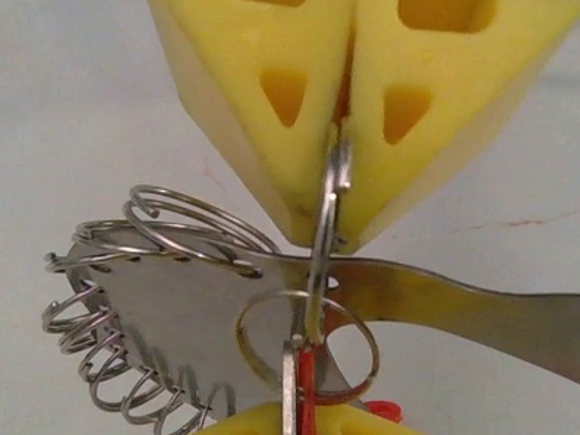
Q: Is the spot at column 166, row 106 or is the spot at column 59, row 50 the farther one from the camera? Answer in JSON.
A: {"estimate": "spot at column 59, row 50"}
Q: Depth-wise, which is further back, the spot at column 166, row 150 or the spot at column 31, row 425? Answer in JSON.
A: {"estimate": "spot at column 166, row 150"}
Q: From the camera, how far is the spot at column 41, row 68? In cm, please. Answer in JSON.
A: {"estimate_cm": 35}
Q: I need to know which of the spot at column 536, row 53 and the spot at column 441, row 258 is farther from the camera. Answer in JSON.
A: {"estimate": "spot at column 441, row 258"}
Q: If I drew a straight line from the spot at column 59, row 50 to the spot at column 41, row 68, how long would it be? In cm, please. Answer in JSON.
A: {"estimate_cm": 2}
